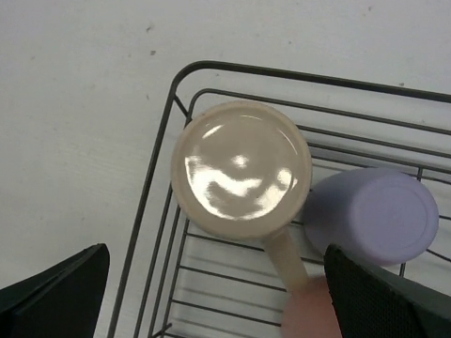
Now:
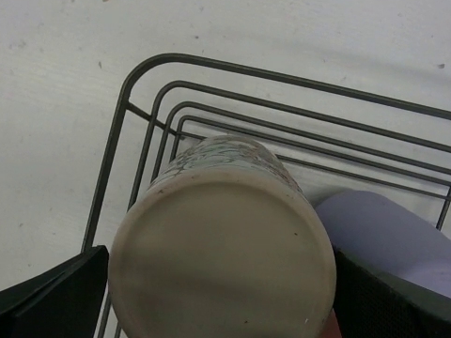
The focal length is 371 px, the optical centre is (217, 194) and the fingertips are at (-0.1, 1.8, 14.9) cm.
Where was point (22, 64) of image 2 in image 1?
[91, 100]
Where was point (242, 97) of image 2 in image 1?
[256, 97]
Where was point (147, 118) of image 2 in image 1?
[185, 114]
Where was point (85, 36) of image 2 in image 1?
[137, 79]
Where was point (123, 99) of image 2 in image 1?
[171, 93]
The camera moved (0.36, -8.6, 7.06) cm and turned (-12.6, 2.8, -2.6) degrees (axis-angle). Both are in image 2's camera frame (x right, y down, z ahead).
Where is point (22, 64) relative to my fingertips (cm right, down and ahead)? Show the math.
Same point in image 1: (91, 100)
Lens distortion: small
With the camera's turn undone = (91, 100) rotated by (12.6, -2.8, 2.6) degrees = (65, -3)
Disparity in y = -3 - 64 = -67 px
Pixels from centre = -3 - 194 = -197 px
Depth = (focal length * move down - pixels from centre * move ahead) / disparity = (371 * (-8.6) - (-197) * 7.06) / (-67) = (-3190.6 - (-1390.82)) / (-67) = -1799.78 / (-67) = 26.9 cm
Right of the camera ≈ -14.3 cm
Down from the camera ≈ -9.6 cm
From the fingertips = (right, down, depth) - fingertips = (-14.3, -9.6, 26.9) - (-0.1, 1.8, 14.9) = (-14.2, -11.4, 12.0) cm
Between the fingers? no
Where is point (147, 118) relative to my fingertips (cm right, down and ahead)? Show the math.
Same point in image 1: (185, 114)
Lens distortion: small
With the camera's turn undone = (185, 114) rotated by (12.6, -2.8, 2.6) degrees = (169, 20)
Disparity in y = 20 - 118 = -98 px
Pixels from centre = 20 - 194 = -174 px
Depth = (focal length * move down - pixels from centre * move ahead) / disparity = (371 * (-8.6) - (-174) * 7.06) / (-98) = (-3190.6 - (-1228.44)) / (-98) = -1962.16 / (-98) = 20.0 cm
Right of the camera = (x - centre x) * depth / focal length = (147 - 217) * 20.0 / 371 = -3.8 cm
Down from the camera = (y - centre y) * depth / focal length = (118 - 194) * 20.0 / 371 = -4.1 cm
From the fingertips = (right, down, depth) - fingertips = (-3.8, -4.1, 20.0) - (-0.1, 1.8, 14.9) = (-3.7, -5.9, 5.1) cm
Between the fingers? no
